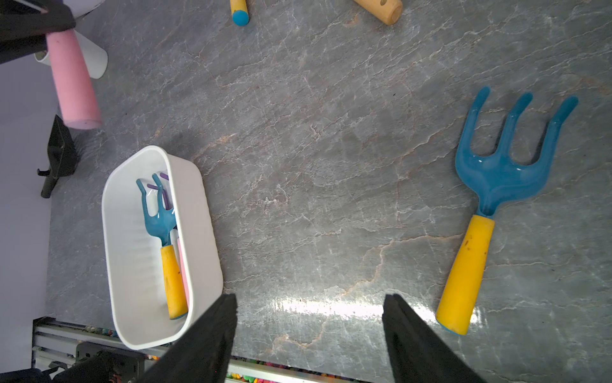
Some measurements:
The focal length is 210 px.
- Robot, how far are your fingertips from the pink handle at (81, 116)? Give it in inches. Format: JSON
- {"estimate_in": 9.2}
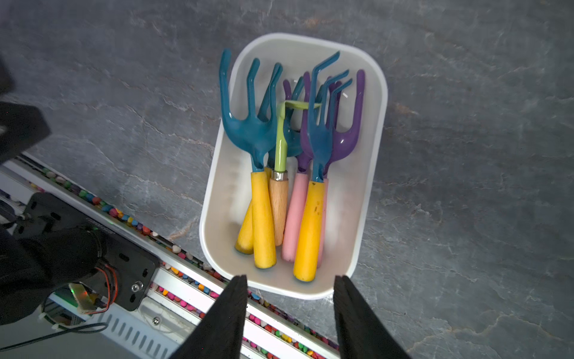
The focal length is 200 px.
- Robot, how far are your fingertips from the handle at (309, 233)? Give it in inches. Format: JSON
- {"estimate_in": 4.9}
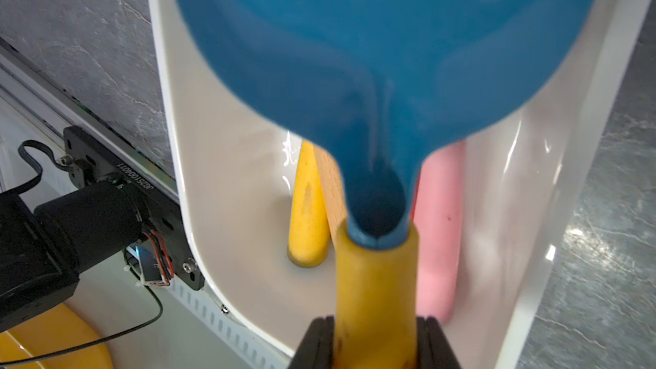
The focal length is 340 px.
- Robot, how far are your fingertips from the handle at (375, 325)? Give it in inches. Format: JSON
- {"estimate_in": 1.3}
